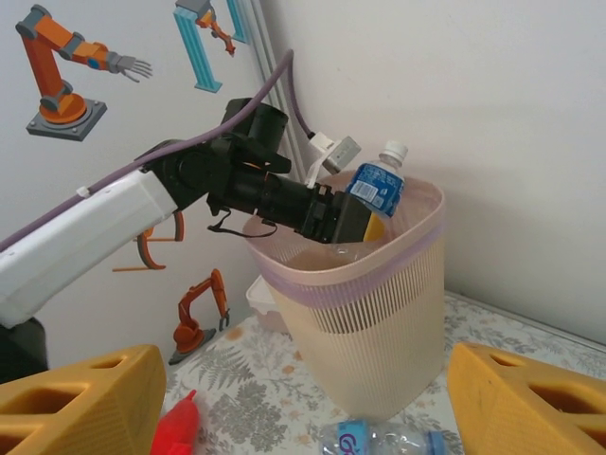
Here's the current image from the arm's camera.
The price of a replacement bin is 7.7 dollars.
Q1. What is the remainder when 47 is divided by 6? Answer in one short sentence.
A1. The remainder is 5.

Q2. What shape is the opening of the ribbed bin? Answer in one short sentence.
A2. The bin's opening is a rounded shape with soft corners.

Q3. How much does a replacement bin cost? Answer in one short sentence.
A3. A replacement bin costs 7.7 dollars.

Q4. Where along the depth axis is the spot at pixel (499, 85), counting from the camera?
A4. 21.4 in

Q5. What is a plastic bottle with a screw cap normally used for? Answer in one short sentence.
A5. It is normally used for holding drinks such as water.

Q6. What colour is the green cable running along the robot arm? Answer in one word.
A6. Purple

